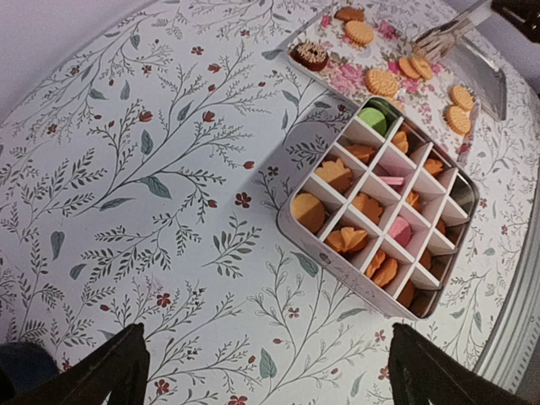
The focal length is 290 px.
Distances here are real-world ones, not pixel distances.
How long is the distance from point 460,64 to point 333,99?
327 millimetres

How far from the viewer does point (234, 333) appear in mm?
254

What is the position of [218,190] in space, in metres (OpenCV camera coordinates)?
(-0.050, -0.009, 0.291)

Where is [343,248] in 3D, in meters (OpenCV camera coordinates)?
(0.070, 0.046, 0.255)

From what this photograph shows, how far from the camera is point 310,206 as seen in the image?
0.27 meters

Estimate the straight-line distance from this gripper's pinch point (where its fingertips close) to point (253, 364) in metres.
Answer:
0.19

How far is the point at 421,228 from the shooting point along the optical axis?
0.27 m

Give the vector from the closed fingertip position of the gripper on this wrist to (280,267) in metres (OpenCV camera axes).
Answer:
(0.013, 0.016, 0.186)

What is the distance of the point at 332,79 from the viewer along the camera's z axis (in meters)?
0.35

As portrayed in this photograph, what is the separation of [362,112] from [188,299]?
10.66 inches

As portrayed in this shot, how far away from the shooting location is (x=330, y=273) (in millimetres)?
284

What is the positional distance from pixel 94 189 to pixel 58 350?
18.0cm

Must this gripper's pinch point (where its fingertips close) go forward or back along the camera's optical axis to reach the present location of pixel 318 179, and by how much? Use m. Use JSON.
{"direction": "forward", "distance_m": 0.161}

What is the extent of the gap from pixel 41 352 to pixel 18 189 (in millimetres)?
188

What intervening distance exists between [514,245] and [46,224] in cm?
63.9

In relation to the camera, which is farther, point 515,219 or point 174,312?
point 515,219

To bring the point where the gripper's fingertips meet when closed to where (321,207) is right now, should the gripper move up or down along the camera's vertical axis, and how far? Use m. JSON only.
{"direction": "up", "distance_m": 0.043}

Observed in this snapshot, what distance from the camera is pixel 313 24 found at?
365mm

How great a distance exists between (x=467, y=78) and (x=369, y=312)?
0.46 metres

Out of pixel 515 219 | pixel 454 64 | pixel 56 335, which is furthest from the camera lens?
pixel 454 64

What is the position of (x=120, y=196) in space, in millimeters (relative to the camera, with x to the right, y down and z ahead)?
(-153, -3, 274)

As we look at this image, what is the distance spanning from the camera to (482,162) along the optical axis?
1.198 feet

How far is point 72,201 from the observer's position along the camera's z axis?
0.26 meters

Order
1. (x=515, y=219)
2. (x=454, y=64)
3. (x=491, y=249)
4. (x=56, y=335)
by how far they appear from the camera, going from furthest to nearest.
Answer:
(x=454, y=64)
(x=515, y=219)
(x=491, y=249)
(x=56, y=335)

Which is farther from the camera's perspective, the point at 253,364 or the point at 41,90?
the point at 41,90

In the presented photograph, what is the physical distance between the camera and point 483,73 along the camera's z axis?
0.44m
